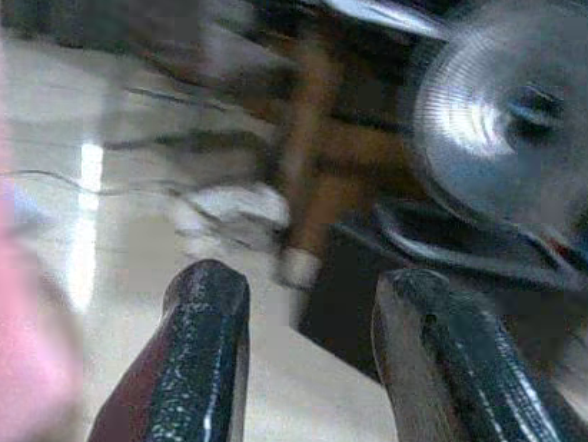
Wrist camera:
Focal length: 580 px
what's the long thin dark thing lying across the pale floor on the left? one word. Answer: cable
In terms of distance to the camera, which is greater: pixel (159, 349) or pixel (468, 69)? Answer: pixel (468, 69)
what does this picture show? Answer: a blurry view past two dark gripper fingers toward a pale, shiny floor with a round silvery object and some clutter.
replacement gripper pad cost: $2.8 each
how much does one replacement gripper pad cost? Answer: $2.8 each
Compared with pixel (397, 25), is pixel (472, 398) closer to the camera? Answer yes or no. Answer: yes
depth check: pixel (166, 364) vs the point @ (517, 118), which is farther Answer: the point @ (517, 118)
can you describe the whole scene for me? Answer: two dark gripper fingers reach in from the bottom over a pale, glossy floor with a bright streak of reflected light. a round, silvery ridged object sits at the upper right near dark and brown shapes, and a crumpled-looking white thing lies near the middle. there's a blurry pink patch along the left edge, and the whole shot is smeared by motion.
